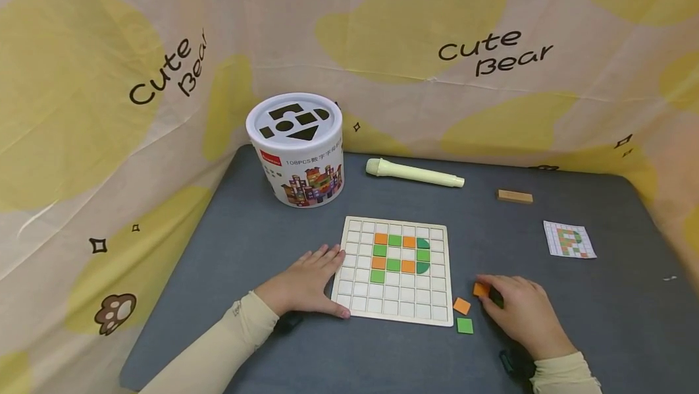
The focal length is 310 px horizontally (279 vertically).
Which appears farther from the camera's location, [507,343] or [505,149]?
[505,149]

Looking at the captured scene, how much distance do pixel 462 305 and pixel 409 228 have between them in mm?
193

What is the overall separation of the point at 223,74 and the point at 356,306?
564 mm

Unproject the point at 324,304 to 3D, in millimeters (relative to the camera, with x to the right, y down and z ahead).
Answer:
(-41, 199, 534)

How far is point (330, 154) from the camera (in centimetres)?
59.6

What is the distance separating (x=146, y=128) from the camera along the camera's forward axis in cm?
47.0

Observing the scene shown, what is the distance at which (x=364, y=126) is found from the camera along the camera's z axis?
71.7cm

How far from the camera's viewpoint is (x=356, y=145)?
2.491 feet

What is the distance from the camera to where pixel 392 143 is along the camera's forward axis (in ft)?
2.45

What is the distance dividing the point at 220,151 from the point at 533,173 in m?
0.78

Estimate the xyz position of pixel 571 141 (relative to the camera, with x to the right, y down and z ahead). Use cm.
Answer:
(48.8, -13.5, 67.1)

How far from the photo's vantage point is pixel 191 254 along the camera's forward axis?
654 millimetres

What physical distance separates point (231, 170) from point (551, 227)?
0.76 m

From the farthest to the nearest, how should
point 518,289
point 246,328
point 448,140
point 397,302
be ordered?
point 448,140 → point 397,302 → point 518,289 → point 246,328

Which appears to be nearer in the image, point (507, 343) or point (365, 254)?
point (507, 343)

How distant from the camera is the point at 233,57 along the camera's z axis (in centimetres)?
61.7

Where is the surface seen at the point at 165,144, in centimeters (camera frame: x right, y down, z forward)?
(-30.2, -9.7, 51.0)

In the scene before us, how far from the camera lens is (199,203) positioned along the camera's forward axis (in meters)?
0.71

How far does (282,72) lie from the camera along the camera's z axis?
0.61 meters

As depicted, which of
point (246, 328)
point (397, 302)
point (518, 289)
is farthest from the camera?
point (397, 302)

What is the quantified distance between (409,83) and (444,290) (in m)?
0.45

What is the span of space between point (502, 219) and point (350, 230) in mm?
345

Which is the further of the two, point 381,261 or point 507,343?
point 381,261
